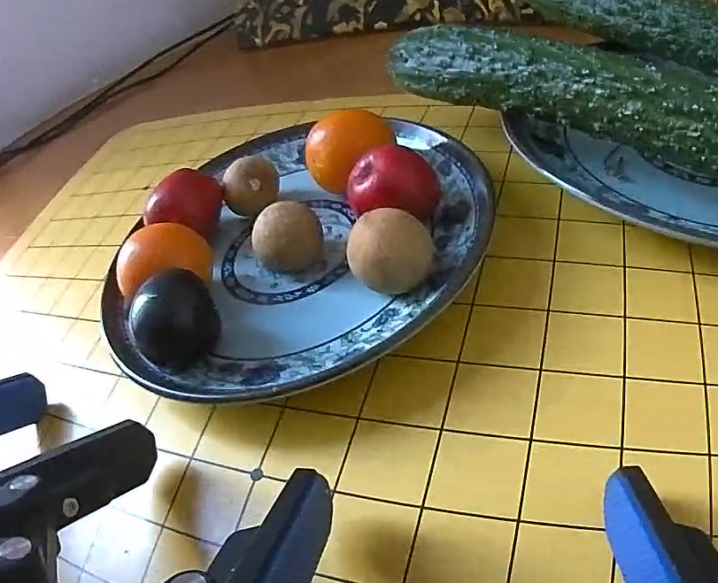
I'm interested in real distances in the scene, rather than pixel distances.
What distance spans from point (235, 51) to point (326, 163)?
0.305 meters

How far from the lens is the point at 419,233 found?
160 mm

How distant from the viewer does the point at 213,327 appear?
0.532 ft

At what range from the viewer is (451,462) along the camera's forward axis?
0.132 meters

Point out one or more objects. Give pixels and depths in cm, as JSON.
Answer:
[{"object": "blue patterned plate", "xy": [452, 265], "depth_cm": 16.7}, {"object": "dark plum", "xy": [175, 316], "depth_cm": 15.5}]

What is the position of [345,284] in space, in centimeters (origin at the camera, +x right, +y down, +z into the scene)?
(-0.4, -0.2, 18.1)

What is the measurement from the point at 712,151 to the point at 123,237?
0.820 feet

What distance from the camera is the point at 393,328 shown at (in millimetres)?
154

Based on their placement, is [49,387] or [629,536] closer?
[629,536]

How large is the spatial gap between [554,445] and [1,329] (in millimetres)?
254

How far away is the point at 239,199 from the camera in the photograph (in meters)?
0.210

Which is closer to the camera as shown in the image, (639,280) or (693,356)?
(693,356)

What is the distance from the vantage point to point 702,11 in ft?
0.611

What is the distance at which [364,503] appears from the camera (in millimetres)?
130

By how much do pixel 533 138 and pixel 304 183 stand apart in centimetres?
9.7

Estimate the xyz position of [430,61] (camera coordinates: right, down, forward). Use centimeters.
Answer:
(2.6, -9.4, 20.7)

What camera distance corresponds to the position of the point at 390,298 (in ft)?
0.558

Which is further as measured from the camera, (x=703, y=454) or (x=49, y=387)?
(x=49, y=387)
